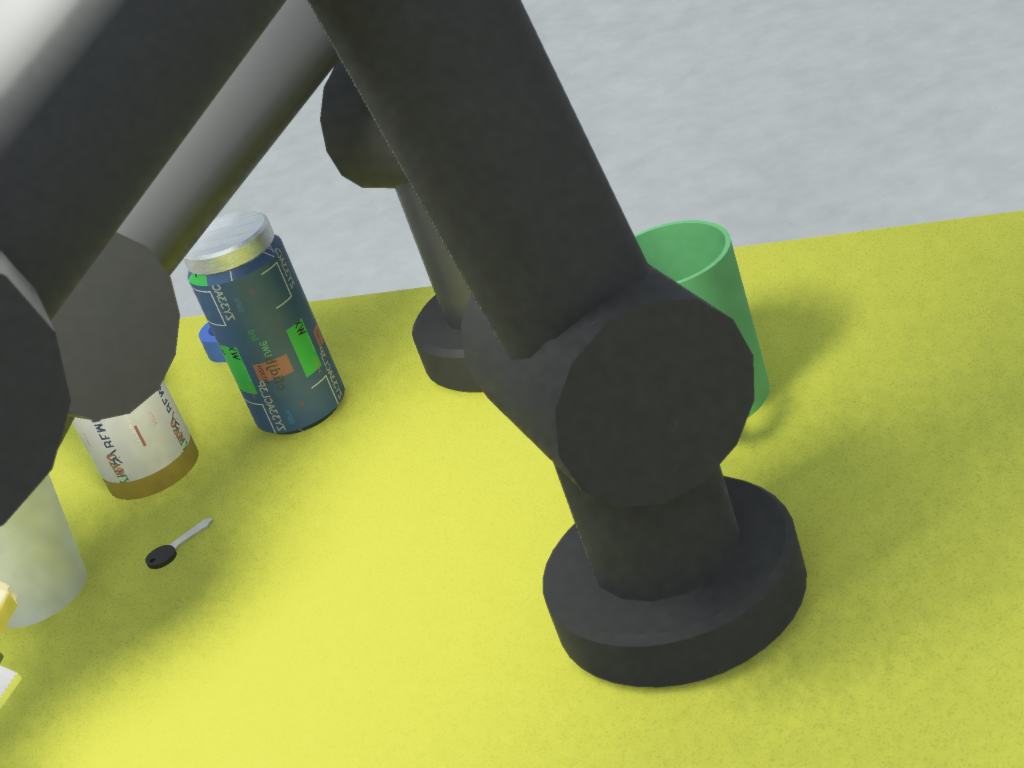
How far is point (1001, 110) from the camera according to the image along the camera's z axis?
257.9 cm

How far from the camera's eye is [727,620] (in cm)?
77.1

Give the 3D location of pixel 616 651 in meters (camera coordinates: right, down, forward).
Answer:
(0.051, 0.130, 0.784)

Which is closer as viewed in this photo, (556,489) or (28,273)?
(28,273)

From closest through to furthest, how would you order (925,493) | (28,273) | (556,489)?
(28,273) → (925,493) → (556,489)

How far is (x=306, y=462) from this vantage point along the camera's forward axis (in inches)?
42.38

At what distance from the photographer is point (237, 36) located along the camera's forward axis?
1.839ft

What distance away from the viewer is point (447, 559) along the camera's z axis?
0.937m

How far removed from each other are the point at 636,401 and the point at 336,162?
0.398 m

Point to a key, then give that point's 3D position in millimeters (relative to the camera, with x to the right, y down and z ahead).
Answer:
(170,551), at (-217, 106, 1029)

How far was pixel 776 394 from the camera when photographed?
975 mm

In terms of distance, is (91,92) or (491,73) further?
(491,73)

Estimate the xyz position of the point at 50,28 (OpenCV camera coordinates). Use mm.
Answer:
(-148, -114, 518)

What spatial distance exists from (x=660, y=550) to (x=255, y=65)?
1.129ft

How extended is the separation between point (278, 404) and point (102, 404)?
0.994 ft

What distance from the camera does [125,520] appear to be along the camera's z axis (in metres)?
1.085

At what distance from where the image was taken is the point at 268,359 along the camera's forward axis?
3.530 ft

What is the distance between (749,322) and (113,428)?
16.81 inches
